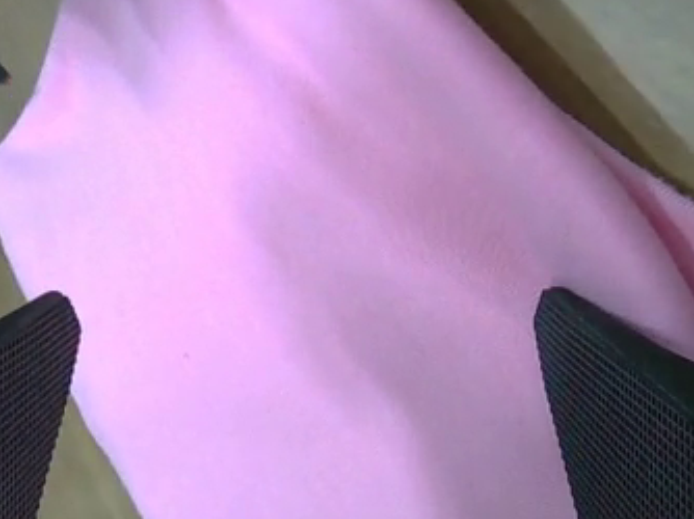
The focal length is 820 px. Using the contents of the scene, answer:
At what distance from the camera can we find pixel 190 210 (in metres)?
0.22

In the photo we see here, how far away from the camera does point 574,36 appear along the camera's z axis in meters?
0.14

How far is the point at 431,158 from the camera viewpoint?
0.16 meters

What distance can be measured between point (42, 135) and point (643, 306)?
0.23 meters

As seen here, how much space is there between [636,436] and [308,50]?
0.11 metres

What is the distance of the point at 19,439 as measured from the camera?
0.408 ft

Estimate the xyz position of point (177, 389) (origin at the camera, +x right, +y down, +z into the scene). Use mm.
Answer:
(-49, 37, 241)

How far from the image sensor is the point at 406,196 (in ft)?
0.54

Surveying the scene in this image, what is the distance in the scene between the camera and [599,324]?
0.12 meters

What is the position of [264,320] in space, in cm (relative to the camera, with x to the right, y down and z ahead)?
(-2.0, 1.5, 20.5)

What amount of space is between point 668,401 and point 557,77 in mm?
69

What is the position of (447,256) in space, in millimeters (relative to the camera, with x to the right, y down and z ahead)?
(19, -1, 159)

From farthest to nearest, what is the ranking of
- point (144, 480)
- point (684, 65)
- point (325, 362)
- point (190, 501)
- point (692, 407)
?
point (144, 480) → point (190, 501) → point (325, 362) → point (684, 65) → point (692, 407)

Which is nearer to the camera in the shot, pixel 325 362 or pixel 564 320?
pixel 564 320

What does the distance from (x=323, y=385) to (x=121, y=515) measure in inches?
8.68

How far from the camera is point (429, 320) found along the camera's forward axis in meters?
0.17

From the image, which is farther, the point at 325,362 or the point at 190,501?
the point at 190,501

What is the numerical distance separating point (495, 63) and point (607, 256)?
0.04m

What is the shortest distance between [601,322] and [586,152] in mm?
28

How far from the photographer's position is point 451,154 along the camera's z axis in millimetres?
152

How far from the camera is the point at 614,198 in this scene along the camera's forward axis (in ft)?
0.42

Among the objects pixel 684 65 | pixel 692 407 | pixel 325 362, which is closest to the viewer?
pixel 692 407

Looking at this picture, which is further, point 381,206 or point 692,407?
point 381,206
